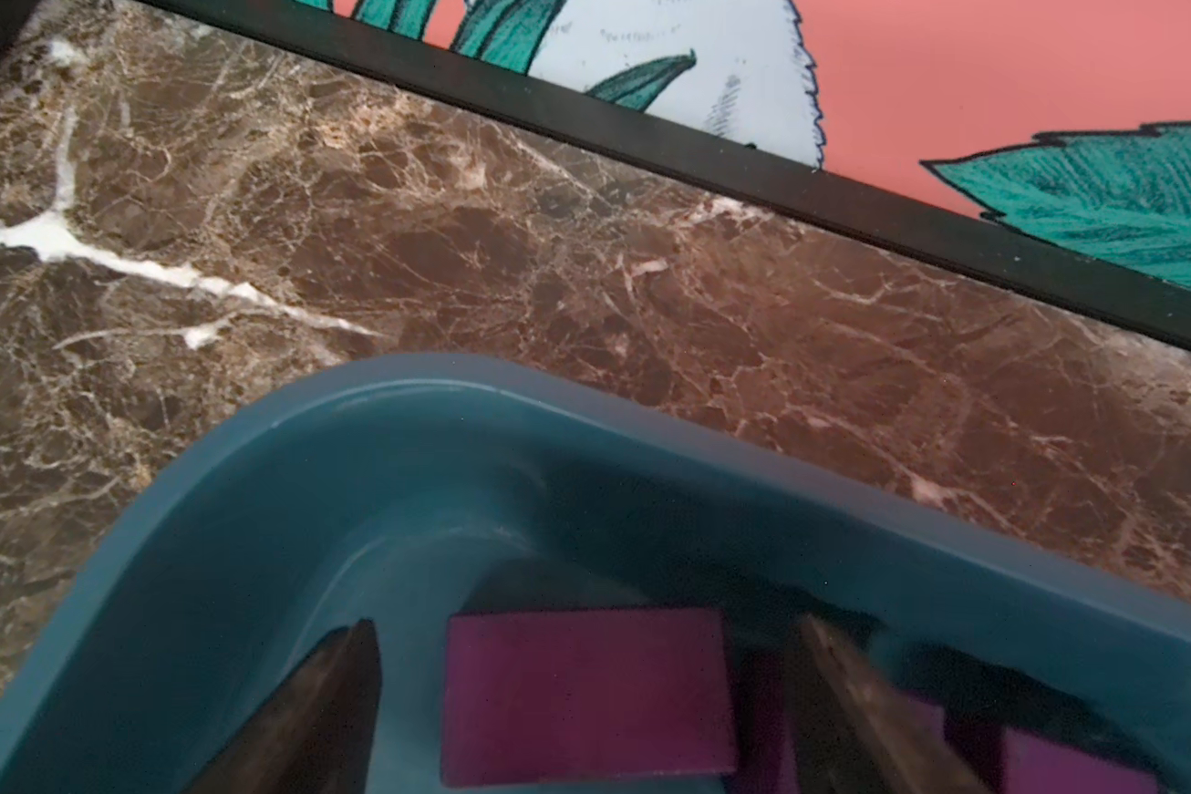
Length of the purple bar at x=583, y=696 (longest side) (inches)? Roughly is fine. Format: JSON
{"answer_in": 2}

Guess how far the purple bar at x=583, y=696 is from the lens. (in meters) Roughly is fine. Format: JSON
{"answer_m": 0.13}

